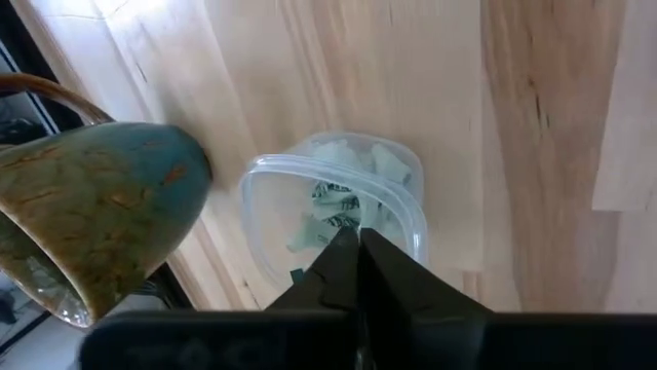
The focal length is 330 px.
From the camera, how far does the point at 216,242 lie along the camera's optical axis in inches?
11.53

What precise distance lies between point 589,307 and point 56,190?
0.882ft

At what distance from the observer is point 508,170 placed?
15.0 centimetres

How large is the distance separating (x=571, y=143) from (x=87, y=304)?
0.747ft

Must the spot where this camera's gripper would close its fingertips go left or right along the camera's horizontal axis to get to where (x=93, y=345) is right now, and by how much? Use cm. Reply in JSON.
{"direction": "left", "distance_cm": 3.6}

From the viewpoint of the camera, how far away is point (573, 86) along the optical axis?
124mm

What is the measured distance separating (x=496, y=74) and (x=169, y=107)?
0.20m

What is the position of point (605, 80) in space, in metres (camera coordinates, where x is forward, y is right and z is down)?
(0.119, 0.099, -0.039)

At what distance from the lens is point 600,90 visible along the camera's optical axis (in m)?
0.12

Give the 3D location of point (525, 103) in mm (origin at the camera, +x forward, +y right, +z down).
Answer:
(134, 79, -34)

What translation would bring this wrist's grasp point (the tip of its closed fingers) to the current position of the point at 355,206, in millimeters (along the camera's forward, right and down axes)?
(65, 3, -9)

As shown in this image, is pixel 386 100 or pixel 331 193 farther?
pixel 331 193

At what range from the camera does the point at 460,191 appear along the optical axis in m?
0.17

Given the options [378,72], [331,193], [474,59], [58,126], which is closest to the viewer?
[474,59]

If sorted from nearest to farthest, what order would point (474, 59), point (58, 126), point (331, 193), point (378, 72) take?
point (474, 59) → point (378, 72) → point (331, 193) → point (58, 126)

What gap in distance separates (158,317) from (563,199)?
16.5cm

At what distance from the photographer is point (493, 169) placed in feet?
0.50

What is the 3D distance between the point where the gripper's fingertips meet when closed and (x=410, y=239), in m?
0.04

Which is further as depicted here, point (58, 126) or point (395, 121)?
point (58, 126)

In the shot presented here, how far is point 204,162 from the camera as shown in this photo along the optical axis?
0.24 meters

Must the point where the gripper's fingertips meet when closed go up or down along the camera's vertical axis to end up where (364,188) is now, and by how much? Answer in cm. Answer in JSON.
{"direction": "up", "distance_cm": 1.9}

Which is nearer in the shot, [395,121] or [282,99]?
[395,121]

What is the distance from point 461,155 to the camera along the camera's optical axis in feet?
0.51

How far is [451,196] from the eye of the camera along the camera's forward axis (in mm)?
170

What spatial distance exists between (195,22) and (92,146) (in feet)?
0.29

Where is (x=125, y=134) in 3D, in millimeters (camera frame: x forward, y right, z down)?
(201, -125, -33)

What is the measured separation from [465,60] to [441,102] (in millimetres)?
20
